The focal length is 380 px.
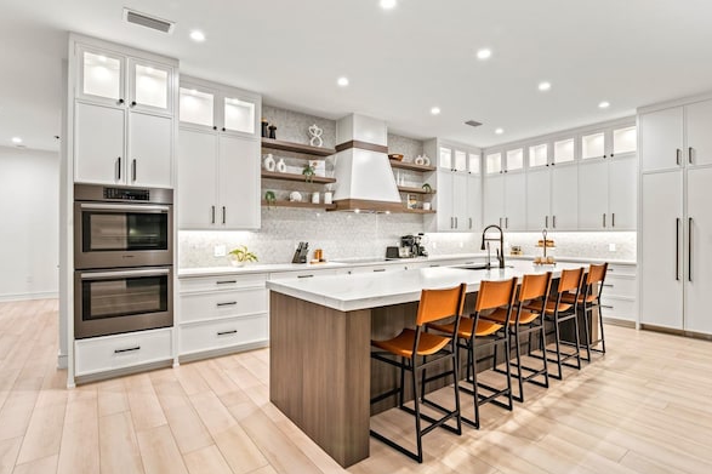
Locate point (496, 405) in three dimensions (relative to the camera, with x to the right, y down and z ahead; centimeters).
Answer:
(104, 125, 281)

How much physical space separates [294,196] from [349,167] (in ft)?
2.85

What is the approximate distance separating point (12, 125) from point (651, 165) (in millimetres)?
9261

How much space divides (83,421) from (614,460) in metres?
3.39

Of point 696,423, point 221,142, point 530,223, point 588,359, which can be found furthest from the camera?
point 530,223

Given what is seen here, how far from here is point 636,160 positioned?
528cm

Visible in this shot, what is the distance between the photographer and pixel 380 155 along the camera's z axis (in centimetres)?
565

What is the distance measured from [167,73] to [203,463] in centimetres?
341

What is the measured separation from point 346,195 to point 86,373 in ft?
11.1

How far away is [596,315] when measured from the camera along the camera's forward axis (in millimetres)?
4344

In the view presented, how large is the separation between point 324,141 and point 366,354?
406 cm

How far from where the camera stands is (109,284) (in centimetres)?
347

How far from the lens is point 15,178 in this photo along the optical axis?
289 inches

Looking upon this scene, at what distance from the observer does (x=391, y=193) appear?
5.73 metres

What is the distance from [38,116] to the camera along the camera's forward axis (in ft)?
18.4

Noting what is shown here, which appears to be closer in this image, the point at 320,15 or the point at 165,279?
the point at 320,15

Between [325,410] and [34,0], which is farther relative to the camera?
[34,0]

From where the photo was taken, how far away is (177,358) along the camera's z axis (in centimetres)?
378

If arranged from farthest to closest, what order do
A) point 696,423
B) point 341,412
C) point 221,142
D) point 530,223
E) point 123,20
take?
point 530,223
point 221,142
point 123,20
point 696,423
point 341,412

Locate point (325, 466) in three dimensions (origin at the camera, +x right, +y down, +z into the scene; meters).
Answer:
(-0.17, 1.26, 2.11)

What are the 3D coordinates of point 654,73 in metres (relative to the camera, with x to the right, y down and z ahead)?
(3.15, -1.73, 4.00)

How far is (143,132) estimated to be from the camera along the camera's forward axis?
3.63 metres

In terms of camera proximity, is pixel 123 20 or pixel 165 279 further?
pixel 165 279
